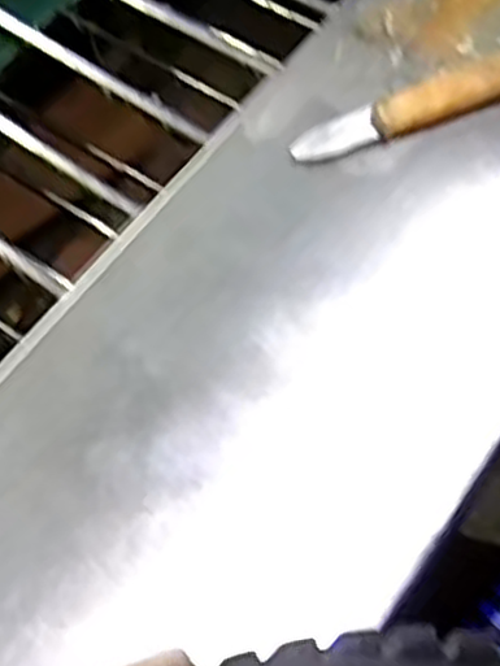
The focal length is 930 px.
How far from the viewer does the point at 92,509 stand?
0.462m

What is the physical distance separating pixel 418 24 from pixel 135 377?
0.965ft

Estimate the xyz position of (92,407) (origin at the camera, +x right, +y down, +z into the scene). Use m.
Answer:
(-0.081, 0.037, 0.485)

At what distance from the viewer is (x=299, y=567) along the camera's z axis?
0.437m

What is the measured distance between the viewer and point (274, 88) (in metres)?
0.574

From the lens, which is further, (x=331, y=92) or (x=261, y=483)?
(x=331, y=92)

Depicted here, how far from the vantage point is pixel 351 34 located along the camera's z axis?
1.920 ft

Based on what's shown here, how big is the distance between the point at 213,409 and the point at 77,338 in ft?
0.275

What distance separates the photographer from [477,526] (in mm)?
1131

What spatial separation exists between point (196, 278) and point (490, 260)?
0.527ft

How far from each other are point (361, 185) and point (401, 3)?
0.486 ft

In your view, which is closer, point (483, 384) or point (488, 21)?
point (483, 384)

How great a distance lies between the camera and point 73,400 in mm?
485

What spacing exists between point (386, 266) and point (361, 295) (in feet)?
0.069

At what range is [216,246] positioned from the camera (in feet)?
1.727

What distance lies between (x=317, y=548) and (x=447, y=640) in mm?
127

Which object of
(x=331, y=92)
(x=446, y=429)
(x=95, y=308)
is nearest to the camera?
(x=446, y=429)

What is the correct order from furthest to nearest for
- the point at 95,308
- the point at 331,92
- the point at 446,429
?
the point at 331,92
the point at 95,308
the point at 446,429

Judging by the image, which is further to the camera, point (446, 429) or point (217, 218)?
point (217, 218)

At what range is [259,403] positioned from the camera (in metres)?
0.479

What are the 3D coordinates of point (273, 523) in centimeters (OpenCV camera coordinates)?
(1.1, 9.0, 45.0)

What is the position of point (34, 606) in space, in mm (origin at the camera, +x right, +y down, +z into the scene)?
(-100, 126, 443)

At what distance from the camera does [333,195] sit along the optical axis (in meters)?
0.532
